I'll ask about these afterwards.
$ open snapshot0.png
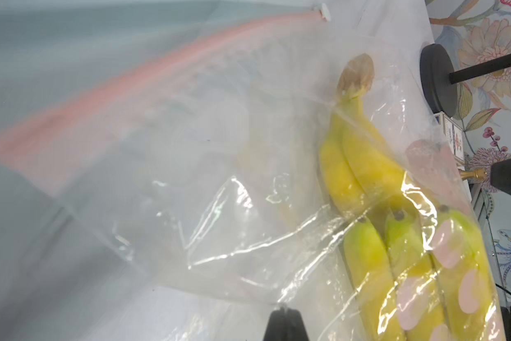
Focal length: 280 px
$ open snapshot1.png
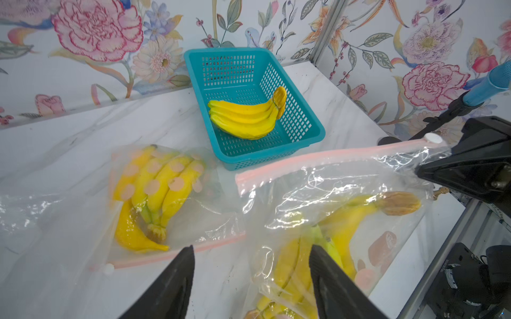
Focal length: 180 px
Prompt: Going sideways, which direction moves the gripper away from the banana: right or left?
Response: right

